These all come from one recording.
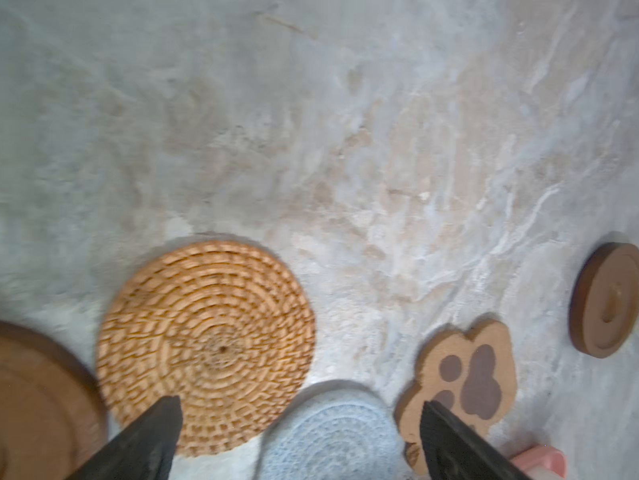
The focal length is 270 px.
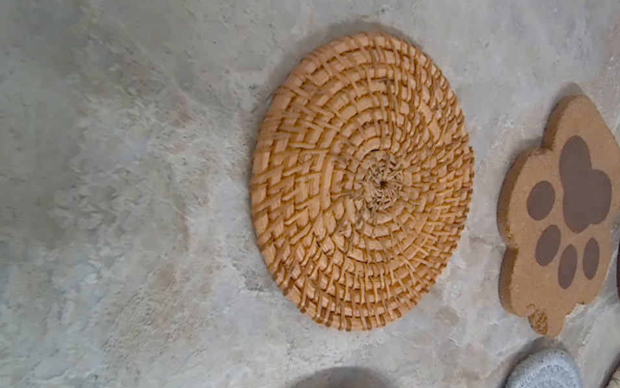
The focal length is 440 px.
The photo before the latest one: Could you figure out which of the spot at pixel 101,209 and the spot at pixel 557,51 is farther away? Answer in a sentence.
It's the spot at pixel 557,51.

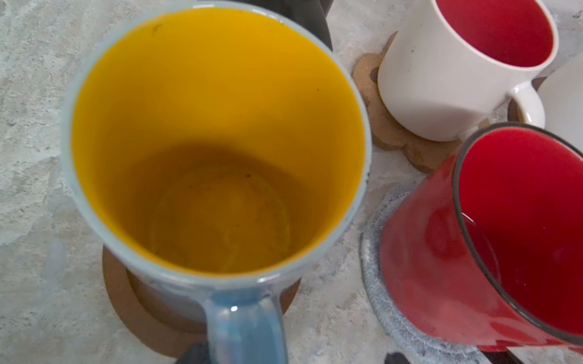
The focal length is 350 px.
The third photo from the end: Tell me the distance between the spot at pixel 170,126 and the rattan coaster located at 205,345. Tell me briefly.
99 millimetres

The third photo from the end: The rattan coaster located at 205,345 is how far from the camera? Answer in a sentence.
The rattan coaster located at 205,345 sits about 132 millimetres away.

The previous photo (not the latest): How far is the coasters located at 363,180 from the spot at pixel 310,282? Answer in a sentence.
They're about 41 millimetres apart.

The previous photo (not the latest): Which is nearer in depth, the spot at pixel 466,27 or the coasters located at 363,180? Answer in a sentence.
Pretty sure it's the coasters located at 363,180.

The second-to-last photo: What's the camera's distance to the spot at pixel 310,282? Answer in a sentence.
It's roughly 160 millimetres from the lens.

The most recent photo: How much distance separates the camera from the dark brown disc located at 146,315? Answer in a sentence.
It's roughly 181 millimetres from the lens.

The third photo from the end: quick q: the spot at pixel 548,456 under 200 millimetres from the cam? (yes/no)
no

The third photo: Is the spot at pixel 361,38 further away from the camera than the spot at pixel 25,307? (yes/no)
yes

